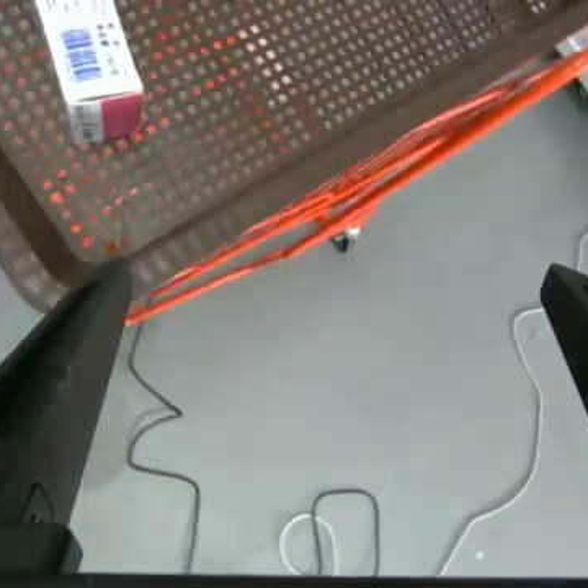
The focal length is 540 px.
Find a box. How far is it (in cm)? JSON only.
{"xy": [90, 59], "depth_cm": 29.3}
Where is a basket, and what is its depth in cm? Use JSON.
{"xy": [322, 98], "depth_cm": 40.5}
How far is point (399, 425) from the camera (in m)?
1.23
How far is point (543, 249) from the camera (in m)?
1.44
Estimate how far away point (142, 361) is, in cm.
105.8
